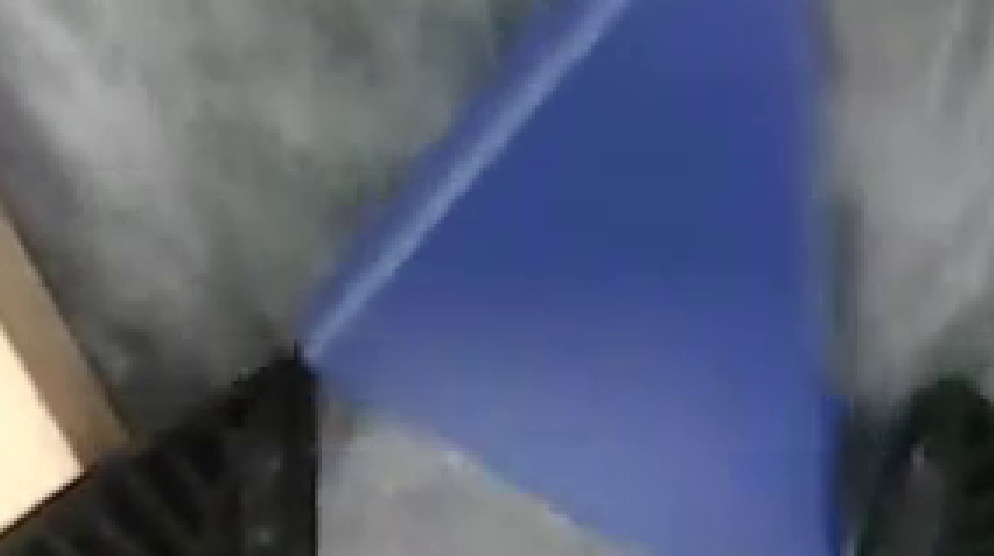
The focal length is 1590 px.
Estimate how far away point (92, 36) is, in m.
0.115
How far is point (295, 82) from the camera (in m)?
0.115
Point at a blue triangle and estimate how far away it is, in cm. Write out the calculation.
Pixel: (582, 295)
Endpoints: (375, 219), (819, 203)
Size in the image = sqrt((819 - 375)^2 + (219 - 203)^2) = 444 px
True size: about 3.2 cm
Depth = focal length * true size / size in the image = 1590 * 3.2 / 444 = 11.5 cm
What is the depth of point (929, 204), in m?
0.115
